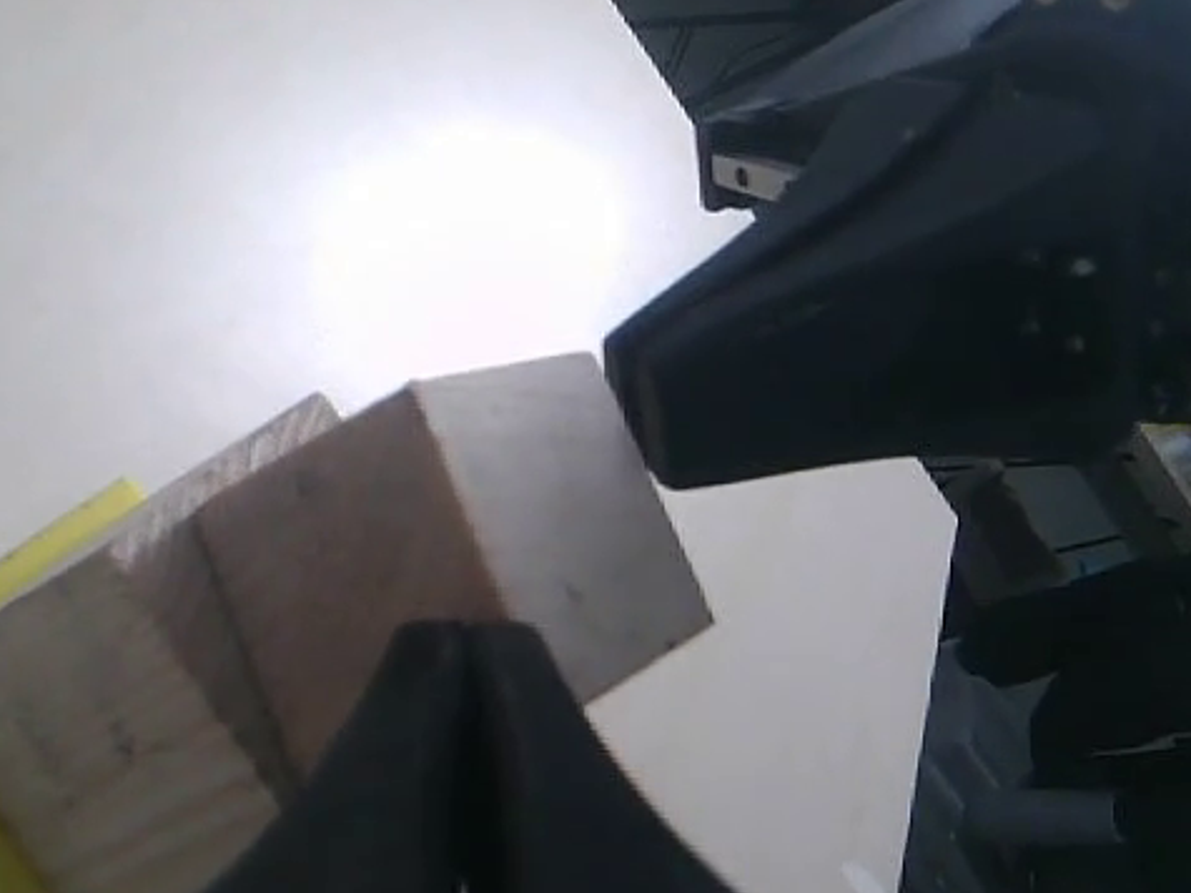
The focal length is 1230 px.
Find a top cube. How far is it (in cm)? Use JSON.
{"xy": [510, 530], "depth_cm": 13.0}
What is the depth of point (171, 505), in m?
0.152
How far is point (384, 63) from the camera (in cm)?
60.1
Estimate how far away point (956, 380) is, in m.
0.184
